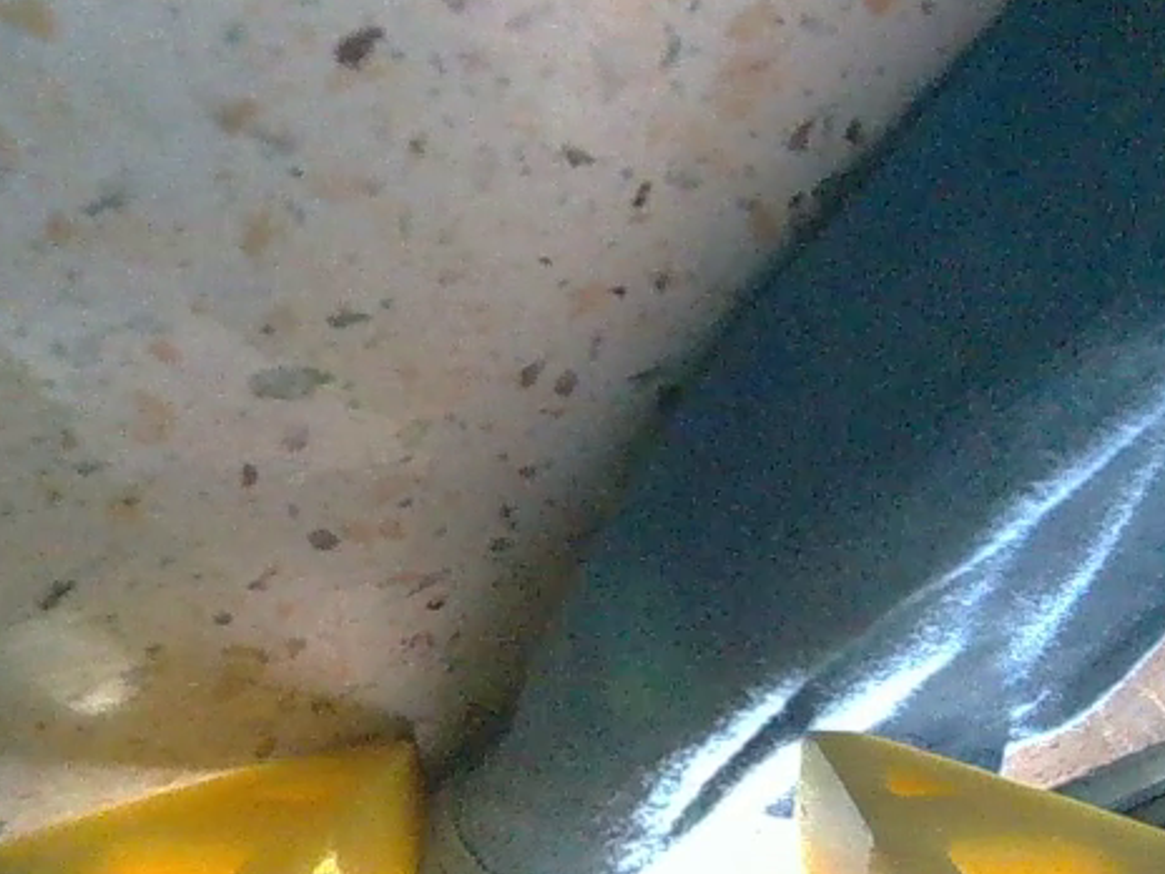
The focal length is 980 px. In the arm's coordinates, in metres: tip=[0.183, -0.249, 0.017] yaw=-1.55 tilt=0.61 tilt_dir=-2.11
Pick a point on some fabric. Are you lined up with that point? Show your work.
Fabric: pixel (1055, 408)
Where the gripper would land, going straight down: (603, 777)
Error right in the image ≈ 0.030 m
Error up in the image ≈ 0.042 m
Image right, in the arm's axes = (cos(yaw), sin(yaw)) = (cos(-1.55), sin(-1.55)) = (0.021, -1.000)
Image up, in the arm's axes = (-sin(yaw), cos(yaw)) = (1.000, 0.021)
Move = error right × image right + error up × image up = 0.030 × (0.021, -1.000) + 0.042 × (1.000, 0.021) = (0.043, -0.029) m
Goal = tip + move = (0.183, -0.249) + (0.043, -0.029) = (0.226, -0.278) m
Length of the move = √(0.043² + (-0.029)²) = 0.052 m
Lined up (within 0.02 m)? 0.052 ≥ 0.02, so no
